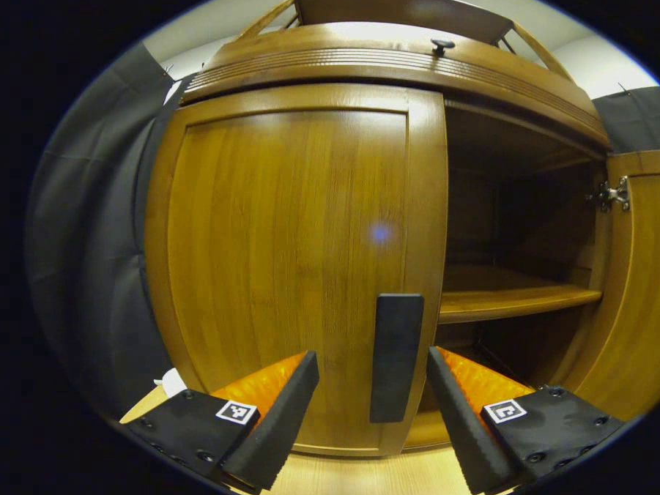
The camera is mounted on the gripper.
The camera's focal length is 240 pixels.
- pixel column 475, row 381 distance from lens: 3.3 in.
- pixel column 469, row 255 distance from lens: 16.9 in.
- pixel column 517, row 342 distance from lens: 12.9 in.
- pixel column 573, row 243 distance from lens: 7.9 in.
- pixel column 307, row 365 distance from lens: 5.0 in.
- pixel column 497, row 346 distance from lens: 15.3 in.
